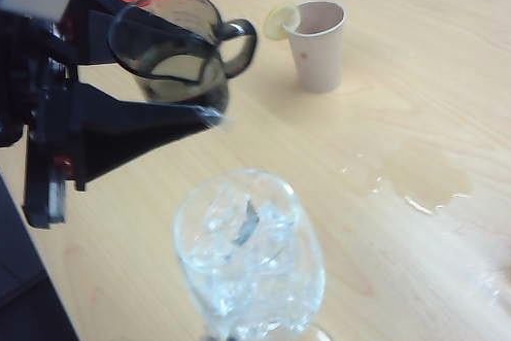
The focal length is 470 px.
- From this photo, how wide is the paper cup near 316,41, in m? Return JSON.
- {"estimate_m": 0.060}
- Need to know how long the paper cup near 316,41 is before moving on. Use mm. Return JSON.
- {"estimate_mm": 106}
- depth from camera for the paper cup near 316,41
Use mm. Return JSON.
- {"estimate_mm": 528}
